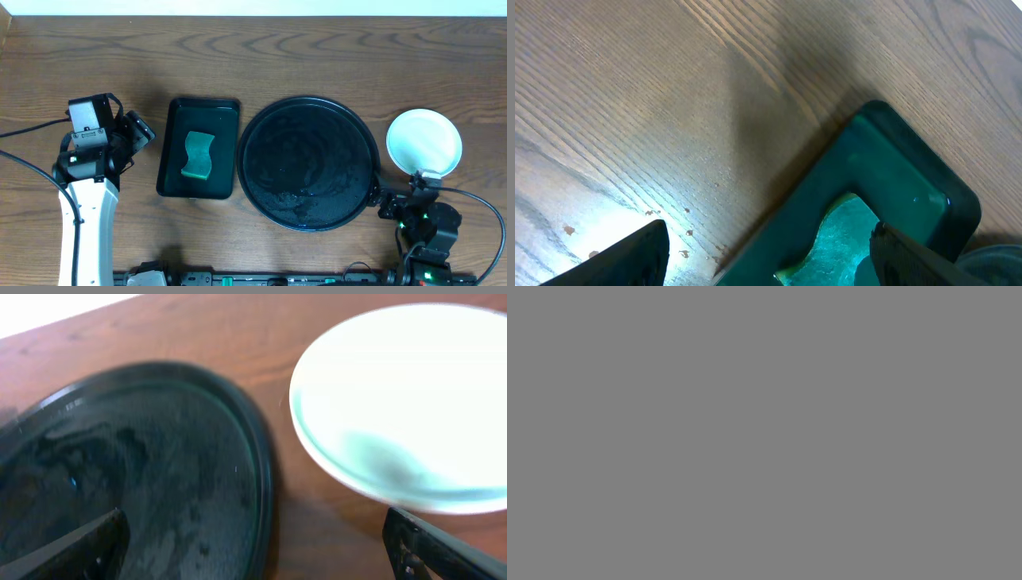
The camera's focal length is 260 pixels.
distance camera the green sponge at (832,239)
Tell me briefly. Close to 25.4 cm.
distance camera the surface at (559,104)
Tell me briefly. Close to 23.3 cm.
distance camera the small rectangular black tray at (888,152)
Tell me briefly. Close to 30.2 cm.
